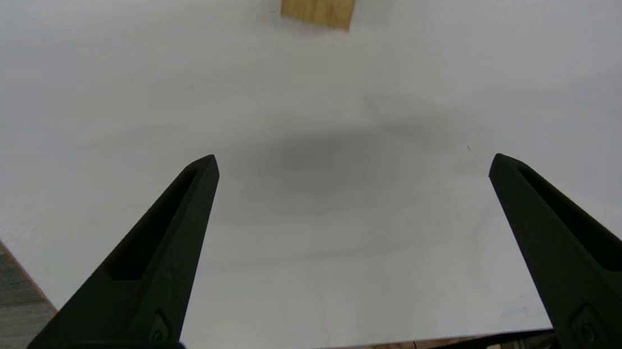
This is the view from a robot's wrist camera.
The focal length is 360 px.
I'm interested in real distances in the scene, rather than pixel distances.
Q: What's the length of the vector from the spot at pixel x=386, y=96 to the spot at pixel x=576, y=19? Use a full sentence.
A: The real-world distance between the spot at pixel x=386, y=96 and the spot at pixel x=576, y=19 is approximately 9.8 cm.
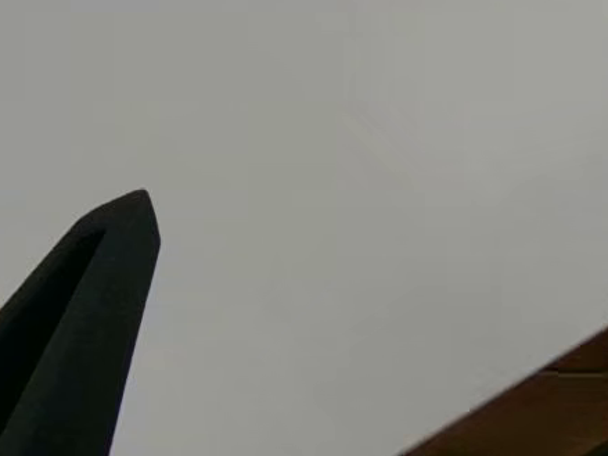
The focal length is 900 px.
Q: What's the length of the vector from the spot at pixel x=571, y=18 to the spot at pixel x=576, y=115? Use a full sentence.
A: The real-world distance between the spot at pixel x=571, y=18 and the spot at pixel x=576, y=115 is approximately 5.3 cm.
